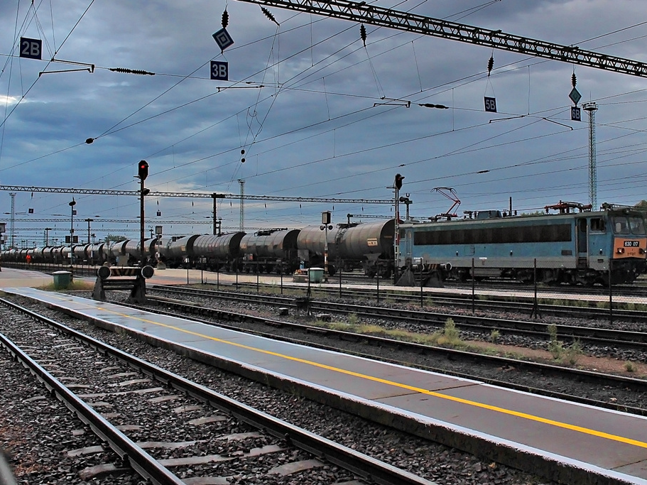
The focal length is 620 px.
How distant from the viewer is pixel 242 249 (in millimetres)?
53270

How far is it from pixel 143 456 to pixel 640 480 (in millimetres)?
4368

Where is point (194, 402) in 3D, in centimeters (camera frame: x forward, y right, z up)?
(869, -182, -225)

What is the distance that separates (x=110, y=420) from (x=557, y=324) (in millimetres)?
11324

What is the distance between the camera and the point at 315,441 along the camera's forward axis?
20.9ft

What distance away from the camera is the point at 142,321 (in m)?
18.0

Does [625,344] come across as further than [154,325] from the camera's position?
No

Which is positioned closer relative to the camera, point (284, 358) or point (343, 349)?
point (284, 358)

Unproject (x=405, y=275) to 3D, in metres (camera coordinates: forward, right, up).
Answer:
(32.77, 4.38, -1.74)

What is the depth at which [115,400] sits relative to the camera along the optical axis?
8.95 m

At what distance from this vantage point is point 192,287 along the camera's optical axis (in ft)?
120

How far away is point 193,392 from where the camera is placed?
9.05 meters

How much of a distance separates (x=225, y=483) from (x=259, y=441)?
1.25 meters

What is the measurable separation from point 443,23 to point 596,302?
1115 centimetres

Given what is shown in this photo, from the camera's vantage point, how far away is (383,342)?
13.8 metres

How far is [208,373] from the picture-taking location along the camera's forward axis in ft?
35.0

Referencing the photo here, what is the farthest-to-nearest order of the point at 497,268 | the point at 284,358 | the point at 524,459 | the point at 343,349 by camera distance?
the point at 497,268
the point at 343,349
the point at 284,358
the point at 524,459

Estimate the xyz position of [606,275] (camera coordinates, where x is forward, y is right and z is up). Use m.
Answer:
(28.24, 12.98, -1.50)

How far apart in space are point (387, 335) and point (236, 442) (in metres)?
8.68

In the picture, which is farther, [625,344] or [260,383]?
[625,344]

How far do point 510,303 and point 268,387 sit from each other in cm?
1411

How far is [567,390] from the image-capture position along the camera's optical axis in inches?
366

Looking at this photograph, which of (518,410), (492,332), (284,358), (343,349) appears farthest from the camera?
(492,332)
